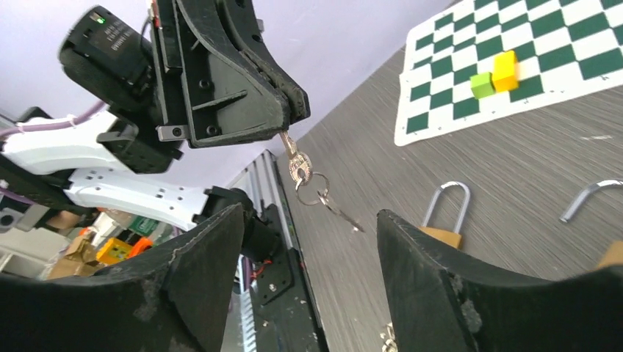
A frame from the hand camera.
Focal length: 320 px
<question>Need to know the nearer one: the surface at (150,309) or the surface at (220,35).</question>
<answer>The surface at (150,309)</answer>
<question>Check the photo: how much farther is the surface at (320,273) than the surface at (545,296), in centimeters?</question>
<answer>41.8 centimetres</answer>
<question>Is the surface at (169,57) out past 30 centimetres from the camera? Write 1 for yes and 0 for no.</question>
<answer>0</answer>
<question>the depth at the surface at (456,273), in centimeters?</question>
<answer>7.0 centimetres</answer>
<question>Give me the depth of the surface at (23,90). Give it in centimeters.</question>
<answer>61.2 centimetres</answer>
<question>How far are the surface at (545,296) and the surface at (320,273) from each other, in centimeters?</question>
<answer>43.6 centimetres</answer>
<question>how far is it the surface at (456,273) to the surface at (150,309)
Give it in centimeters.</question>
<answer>6.7 centimetres</answer>
